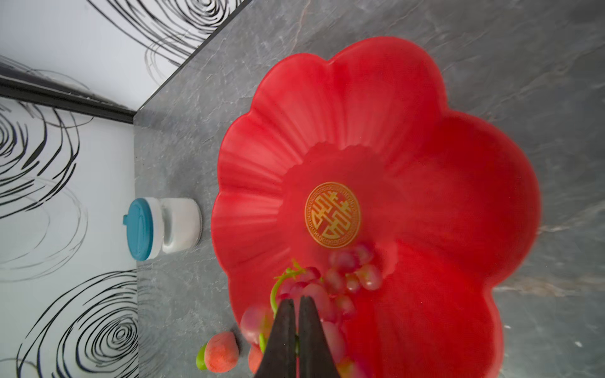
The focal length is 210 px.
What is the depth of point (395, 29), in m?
0.176
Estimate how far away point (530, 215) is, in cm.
9.4
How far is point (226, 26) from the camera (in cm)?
32.1
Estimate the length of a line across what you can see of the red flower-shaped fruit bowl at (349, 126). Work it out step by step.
Real span ~ 24.2 cm
Edges: (218, 161), (530, 246)
Span in pixels = sqrt((530 - 218)**2 + (246 - 161)**2) = 323 px
